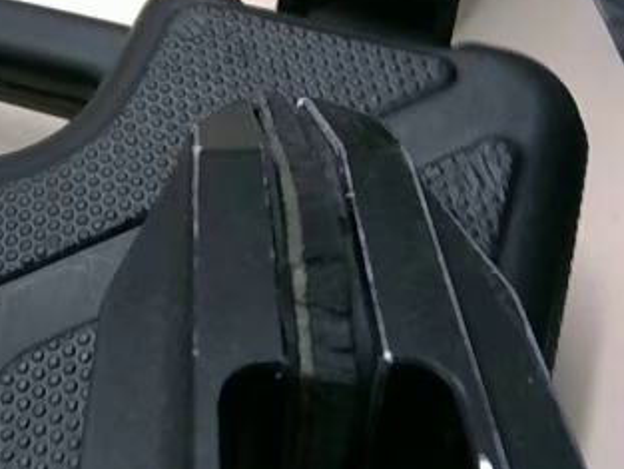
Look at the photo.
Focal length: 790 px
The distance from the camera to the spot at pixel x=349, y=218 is 0.068 metres.
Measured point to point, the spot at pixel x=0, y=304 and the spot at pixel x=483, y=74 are 0.072 metres apart.
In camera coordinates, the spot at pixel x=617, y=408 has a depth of 0.147 metres.
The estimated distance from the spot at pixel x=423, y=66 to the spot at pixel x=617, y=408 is 0.075 metres.
